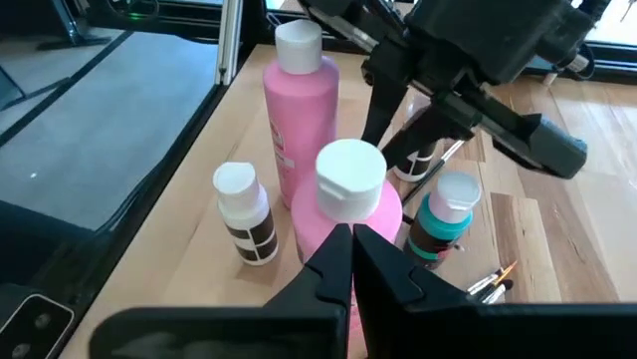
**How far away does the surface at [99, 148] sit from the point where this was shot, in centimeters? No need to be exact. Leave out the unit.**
149

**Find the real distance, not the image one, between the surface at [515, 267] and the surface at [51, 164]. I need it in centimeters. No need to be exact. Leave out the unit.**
182

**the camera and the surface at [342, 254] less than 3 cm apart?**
No.

